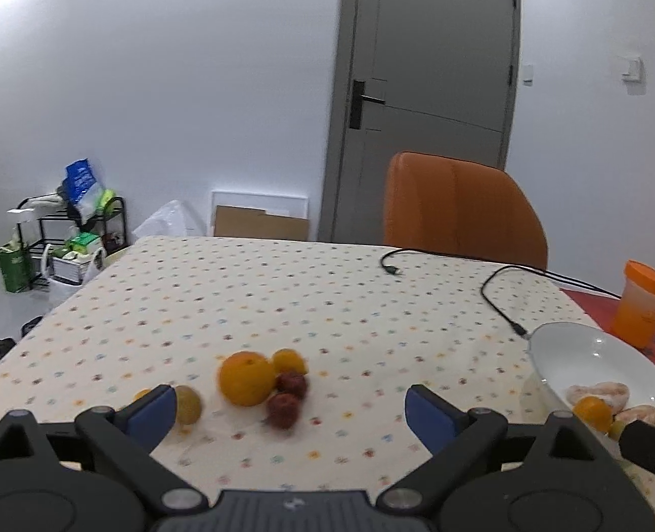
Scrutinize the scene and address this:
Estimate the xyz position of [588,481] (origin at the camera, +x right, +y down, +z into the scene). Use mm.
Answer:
(54, 41, 53)

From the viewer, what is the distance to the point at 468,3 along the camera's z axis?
1.387 m

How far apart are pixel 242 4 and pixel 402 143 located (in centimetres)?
98.2

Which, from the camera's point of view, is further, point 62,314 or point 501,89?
point 501,89

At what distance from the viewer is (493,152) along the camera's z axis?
5.474ft

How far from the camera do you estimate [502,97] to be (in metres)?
1.563

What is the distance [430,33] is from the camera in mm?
1455

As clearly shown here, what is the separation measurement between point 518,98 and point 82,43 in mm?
2147

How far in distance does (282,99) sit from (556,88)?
3.882 ft

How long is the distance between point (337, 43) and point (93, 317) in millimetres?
1574

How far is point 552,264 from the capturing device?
1279 millimetres

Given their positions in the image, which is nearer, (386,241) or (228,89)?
(386,241)

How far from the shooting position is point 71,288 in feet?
4.443

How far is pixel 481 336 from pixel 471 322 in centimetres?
3.3

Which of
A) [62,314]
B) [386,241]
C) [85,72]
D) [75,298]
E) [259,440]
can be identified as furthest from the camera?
[85,72]

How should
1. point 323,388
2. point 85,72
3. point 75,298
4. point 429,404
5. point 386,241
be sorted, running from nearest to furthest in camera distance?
point 429,404 → point 323,388 → point 75,298 → point 386,241 → point 85,72

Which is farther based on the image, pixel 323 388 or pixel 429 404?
pixel 323 388

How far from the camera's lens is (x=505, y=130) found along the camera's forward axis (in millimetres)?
1619

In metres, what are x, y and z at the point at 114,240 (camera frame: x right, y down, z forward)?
(-1.043, -0.143, 1.652)

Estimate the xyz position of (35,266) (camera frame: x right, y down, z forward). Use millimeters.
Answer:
(-1640, -39, 1672)

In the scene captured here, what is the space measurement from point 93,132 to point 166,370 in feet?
5.916

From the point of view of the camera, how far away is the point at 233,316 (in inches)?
14.32

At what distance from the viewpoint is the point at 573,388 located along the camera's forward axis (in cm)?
28.5
